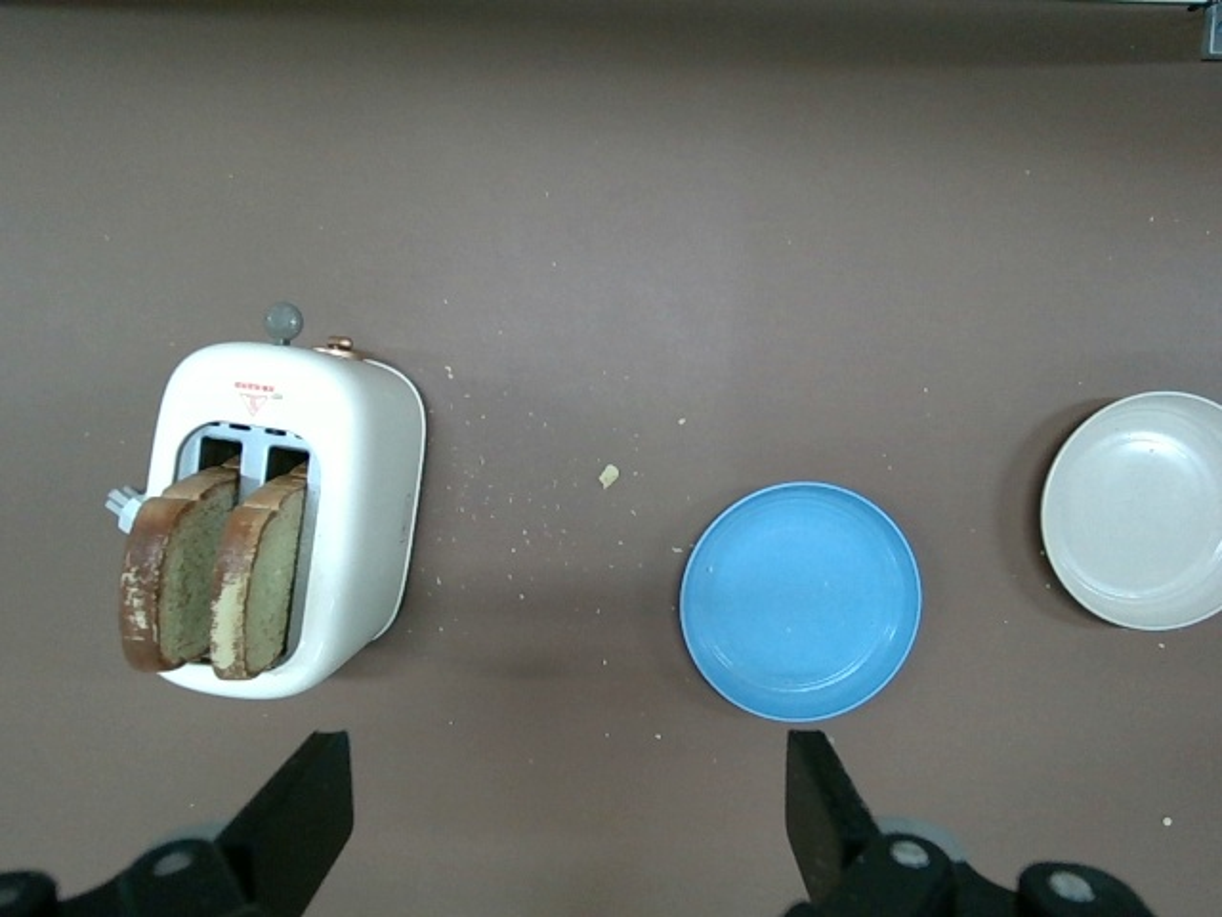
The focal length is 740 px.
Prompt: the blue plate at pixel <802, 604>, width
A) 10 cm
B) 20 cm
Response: B)

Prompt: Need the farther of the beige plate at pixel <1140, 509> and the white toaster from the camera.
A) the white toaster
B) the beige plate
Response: B)

